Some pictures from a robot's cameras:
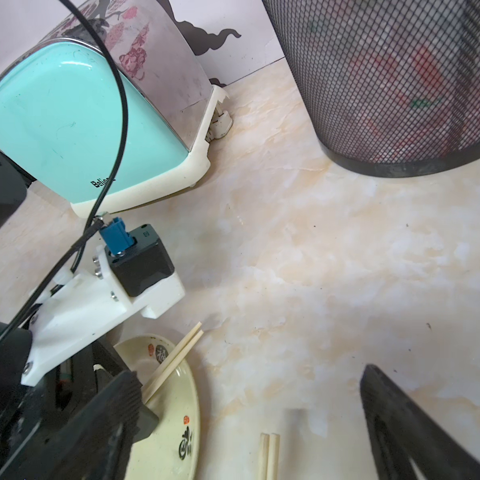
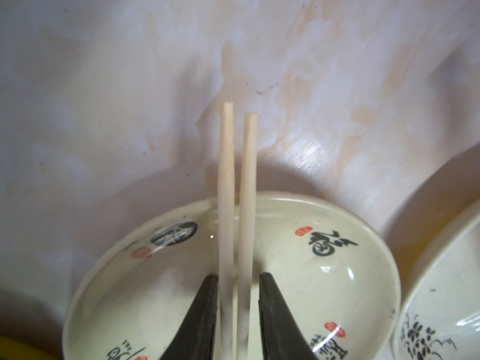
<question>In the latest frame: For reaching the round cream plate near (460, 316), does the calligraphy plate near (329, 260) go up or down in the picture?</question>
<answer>down</answer>
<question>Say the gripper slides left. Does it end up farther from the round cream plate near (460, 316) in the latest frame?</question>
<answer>yes</answer>
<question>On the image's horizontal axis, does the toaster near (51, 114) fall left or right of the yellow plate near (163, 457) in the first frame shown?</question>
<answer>left</answer>
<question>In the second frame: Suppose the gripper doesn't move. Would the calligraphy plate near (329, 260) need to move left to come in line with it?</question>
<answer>yes</answer>
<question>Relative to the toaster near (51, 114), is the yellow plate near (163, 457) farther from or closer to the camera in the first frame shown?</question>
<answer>closer</answer>
